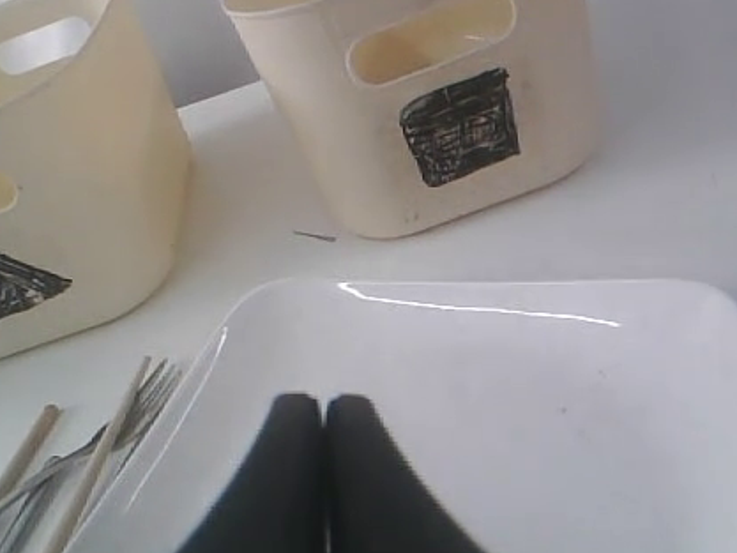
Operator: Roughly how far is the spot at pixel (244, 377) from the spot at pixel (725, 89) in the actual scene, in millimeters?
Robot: It comes to 295 mm.
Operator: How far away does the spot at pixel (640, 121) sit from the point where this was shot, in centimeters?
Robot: Roughly 47.6 cm.
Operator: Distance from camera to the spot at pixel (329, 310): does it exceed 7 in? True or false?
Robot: true
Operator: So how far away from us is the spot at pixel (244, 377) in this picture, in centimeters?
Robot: Somewhere near 39.8 cm.
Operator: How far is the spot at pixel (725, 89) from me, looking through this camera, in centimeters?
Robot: Around 47.4 cm.
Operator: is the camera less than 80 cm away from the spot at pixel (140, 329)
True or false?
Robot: true
